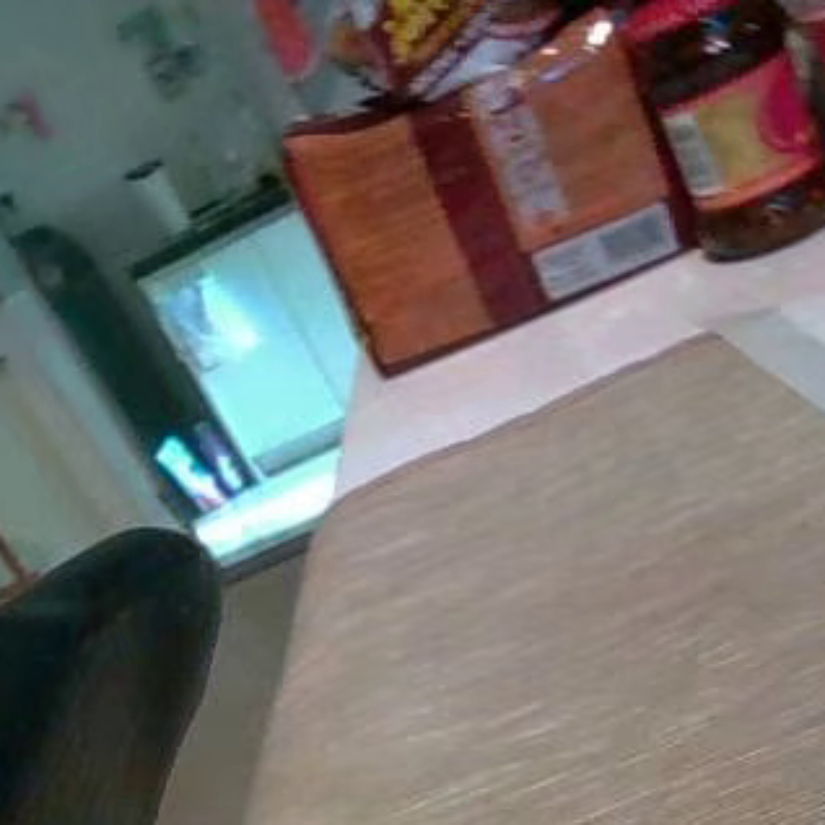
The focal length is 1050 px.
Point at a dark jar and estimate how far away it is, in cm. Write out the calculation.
Pixel: (712, 55)
Edge pixels: (668, 136), (801, 91)
Span in the image = √((801 − 668)² + (136 − 91)²) = 140 px
Actual span ≈ 5.4 cm
Depth = focal length × actual span / span in the image = 1050 × 5.4 / 140 = 40.5 cm
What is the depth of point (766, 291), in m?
0.401
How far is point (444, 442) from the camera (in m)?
0.413
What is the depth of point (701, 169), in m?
0.434
